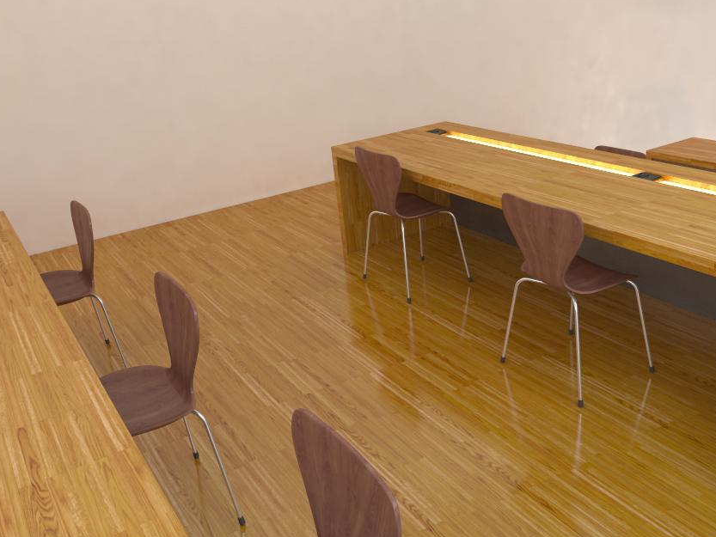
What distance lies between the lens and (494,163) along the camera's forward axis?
341cm

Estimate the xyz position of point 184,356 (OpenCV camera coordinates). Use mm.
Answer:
(-494, 249, 2177)

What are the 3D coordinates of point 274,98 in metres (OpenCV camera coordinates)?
(-0.59, -1.20, 5.35)

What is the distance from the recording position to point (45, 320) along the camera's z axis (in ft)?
7.41

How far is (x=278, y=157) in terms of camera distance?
5.49m

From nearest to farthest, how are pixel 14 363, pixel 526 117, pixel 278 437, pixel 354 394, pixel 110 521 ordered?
1. pixel 110 521
2. pixel 14 363
3. pixel 278 437
4. pixel 354 394
5. pixel 526 117

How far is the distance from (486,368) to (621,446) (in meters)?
0.66

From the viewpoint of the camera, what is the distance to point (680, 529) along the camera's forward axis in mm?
2042

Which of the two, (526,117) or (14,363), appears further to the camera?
(526,117)

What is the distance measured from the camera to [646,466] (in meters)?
2.30

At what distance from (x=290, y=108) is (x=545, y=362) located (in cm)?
315

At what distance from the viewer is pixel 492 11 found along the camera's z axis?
6081mm

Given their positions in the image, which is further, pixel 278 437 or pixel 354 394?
pixel 354 394

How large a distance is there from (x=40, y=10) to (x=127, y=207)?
1296mm

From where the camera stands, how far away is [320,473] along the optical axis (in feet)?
4.80

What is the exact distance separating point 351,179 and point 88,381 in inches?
97.5

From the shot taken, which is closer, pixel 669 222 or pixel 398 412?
pixel 669 222

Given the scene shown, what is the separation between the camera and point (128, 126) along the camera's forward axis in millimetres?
4897

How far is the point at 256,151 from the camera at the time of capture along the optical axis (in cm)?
539

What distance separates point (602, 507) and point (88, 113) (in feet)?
12.7

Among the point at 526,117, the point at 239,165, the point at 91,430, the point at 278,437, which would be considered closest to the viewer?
the point at 91,430

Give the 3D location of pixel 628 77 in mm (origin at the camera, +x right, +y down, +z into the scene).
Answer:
(2523, -1778, 7053)

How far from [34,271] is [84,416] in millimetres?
1123
